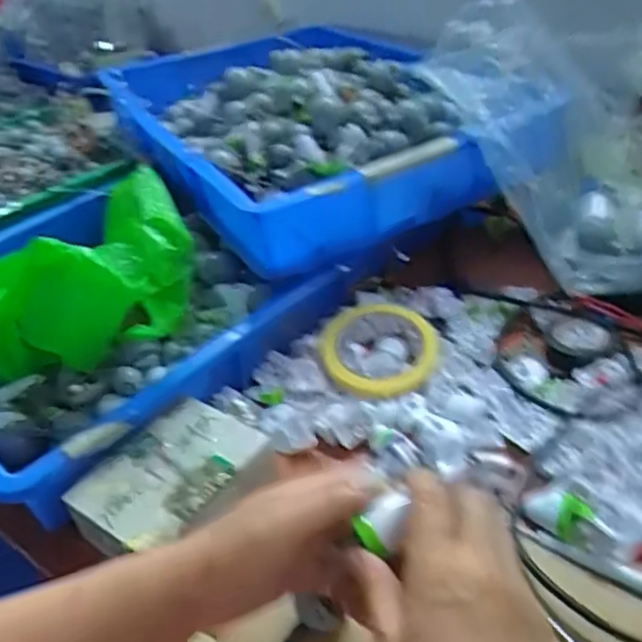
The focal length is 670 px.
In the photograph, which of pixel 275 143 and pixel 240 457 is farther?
pixel 275 143

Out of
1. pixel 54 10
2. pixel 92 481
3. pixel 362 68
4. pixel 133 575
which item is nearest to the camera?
pixel 133 575

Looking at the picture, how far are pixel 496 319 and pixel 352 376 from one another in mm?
163

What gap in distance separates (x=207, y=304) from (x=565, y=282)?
1.109 feet

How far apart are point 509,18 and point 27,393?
605mm

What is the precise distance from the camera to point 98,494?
0.467 metres

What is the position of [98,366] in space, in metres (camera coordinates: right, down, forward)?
(-0.191, 0.039, 0.573)

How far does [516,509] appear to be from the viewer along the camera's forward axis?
0.465 metres

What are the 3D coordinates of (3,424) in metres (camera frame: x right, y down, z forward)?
(-0.266, 0.086, 0.557)

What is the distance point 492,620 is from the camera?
0.284 meters

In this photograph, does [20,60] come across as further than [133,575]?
Yes

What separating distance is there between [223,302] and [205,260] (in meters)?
0.076

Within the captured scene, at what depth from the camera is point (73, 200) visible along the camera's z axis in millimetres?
787

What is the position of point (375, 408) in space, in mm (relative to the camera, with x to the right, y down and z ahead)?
(46, 73, 553)

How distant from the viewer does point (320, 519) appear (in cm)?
35.0

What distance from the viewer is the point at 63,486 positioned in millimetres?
468

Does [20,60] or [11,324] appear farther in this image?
[20,60]

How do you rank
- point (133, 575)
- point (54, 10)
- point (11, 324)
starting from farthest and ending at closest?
point (54, 10), point (11, 324), point (133, 575)

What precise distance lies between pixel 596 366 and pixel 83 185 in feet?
1.979

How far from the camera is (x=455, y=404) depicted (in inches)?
21.49

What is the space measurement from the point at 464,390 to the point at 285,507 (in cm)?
24.8

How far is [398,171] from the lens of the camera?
22.92 inches

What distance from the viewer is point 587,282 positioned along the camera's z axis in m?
0.621
